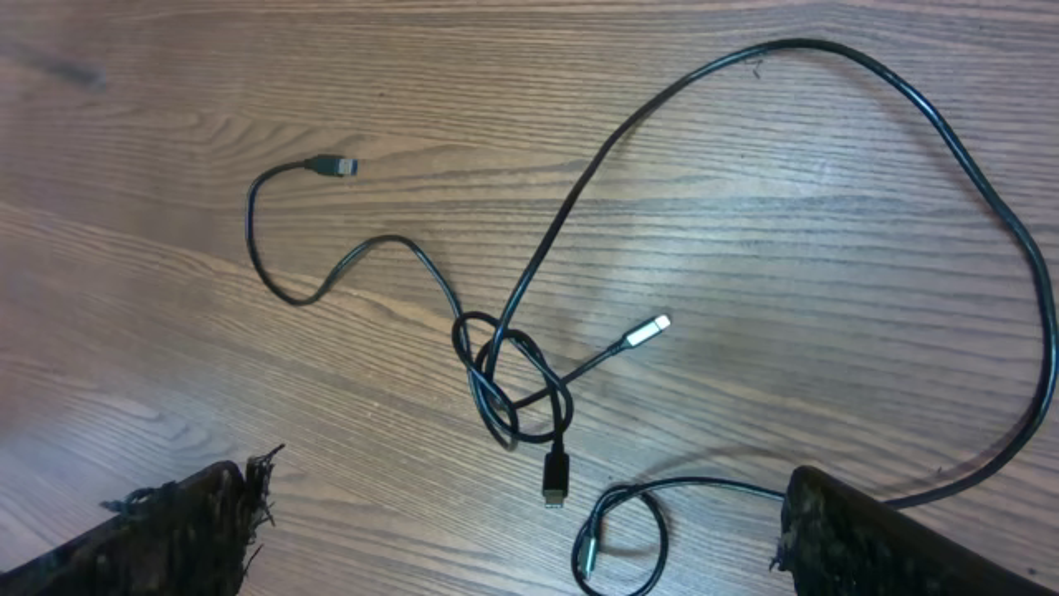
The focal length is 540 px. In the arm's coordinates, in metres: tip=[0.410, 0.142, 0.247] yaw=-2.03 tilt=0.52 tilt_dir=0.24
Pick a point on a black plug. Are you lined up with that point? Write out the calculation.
Black plug: pixel (325, 164)
Where the gripper would land: (669, 336)
Error right in the image ≈ -0.264 m
Error up in the image ≈ 0.124 m
Image right, in the arm's axes = (cos(yaw), sin(yaw)) = (cos(-2.03), sin(-2.03)) = (-0.443, -0.896)
Image up, in the arm's axes = (-sin(yaw), cos(yaw)) = (0.896, -0.443)
Move = error right × image right + error up × image up = -0.264 × (-0.443, -0.896) + 0.124 × (0.896, -0.443) = (0.228, 0.182) m
Target = tip + move = (0.410, 0.142) + (0.228, 0.182) = (0.638, 0.324) m
Length of the move = √(0.228² + 0.182²) = 0.292 m
Lined up (within 0.02 m)? 0.292 ≥ 0.02, so no
